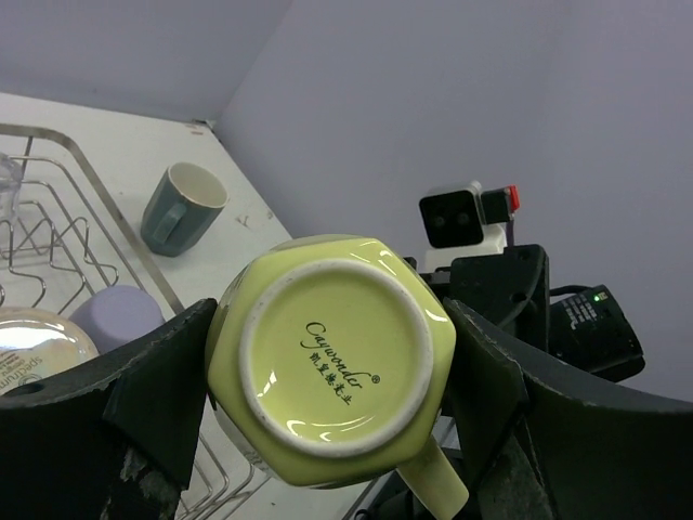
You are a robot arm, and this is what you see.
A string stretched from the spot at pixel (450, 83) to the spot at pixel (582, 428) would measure 709 mm.
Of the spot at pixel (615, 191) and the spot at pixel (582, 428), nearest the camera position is the spot at pixel (582, 428).
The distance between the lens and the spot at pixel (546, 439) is 80 mm.
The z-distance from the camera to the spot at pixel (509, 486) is 94 mm.
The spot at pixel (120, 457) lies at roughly 87 mm from the camera.
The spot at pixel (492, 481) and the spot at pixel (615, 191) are 624 mm apart.
